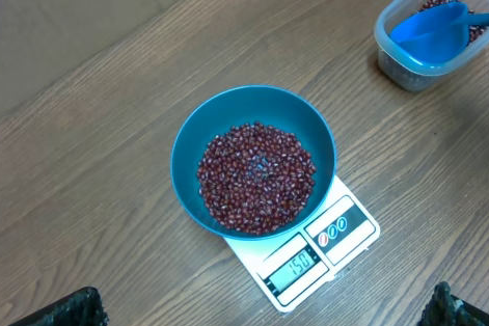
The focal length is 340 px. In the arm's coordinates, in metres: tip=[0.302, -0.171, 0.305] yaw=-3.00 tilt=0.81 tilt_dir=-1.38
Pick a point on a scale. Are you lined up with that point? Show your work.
Scale: pixel (294, 261)
Spot straight below the gripper: (282, 310)
Error right in the picture ~ 0.015 m
Error up in the picture ~ 0.054 m
Picture right, in the arm's axes = (cos(yaw), sin(yaw)) = (cos(-3.00), sin(-3.00)) = (-0.990, -0.141)
Picture up, in the arm's axes = (-sin(yaw), cos(yaw)) = (0.141, -0.990)
Move = error right * picture right + error up * picture up = 0.015 * (-0.990, -0.141) + 0.054 * (0.141, -0.990) = (-0.007, -0.056) m
Goal = tip + move = (0.302, -0.171) + (-0.007, -0.056) = (0.295, -0.227) m
Length of the move = sqrt((-0.007)**2 + (-0.056)**2) = 0.056 m
Lined up (within 0.02 m)? 0.056 >= 0.02, so no
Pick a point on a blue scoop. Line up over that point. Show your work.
Blue scoop: pixel (430, 34)
Spot straight below the gripper: (282, 310)
Error right in the picture ~ 0.184 m
Error up in the picture ~ 0.316 m
Picture right, in the arm's axes = (cos(yaw), sin(yaw)) = (cos(-3.00), sin(-3.00)) = (-0.990, -0.141)
Picture up, in the arm's axes = (-sin(yaw), cos(yaw)) = (0.141, -0.990)
Move = error right * picture right + error up * picture up = 0.184 * (-0.990, -0.141) + 0.316 * (0.141, -0.990) = (-0.138, -0.339) m
Goal = tip + move = (0.302, -0.171) + (-0.138, -0.339) = (0.164, -0.510) m
Length of the move = sqrt((-0.138)**2 + (-0.339)**2) = 0.366 m
Lined up to begin with (within 0.02 m)? 0.366 >= 0.02, so no
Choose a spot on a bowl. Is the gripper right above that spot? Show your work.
Bowl: pixel (266, 104)
Spot straight below the gripper: (282, 310)
Error right in the picture ~ -0.015 m
Error up in the picture ~ 0.221 m
Picture right, in the arm's axes = (cos(yaw), sin(yaw)) = (cos(-3.00), sin(-3.00)) = (-0.990, -0.141)
Picture up, in the arm's axes = (-sin(yaw), cos(yaw)) = (0.141, -0.990)
Move = error right * picture right + error up * picture up = -0.015 * (-0.990, -0.141) + 0.221 * (0.141, -0.990) = (0.046, -0.217) m
Goal = tip + move = (0.302, -0.171) + (0.046, -0.217) = (0.348, -0.388) m
Length of the move = sqrt(0.046**2 + (-0.217)**2) = 0.222 m
Lined up (within 0.02 m)? 0.222 >= 0.02, so no
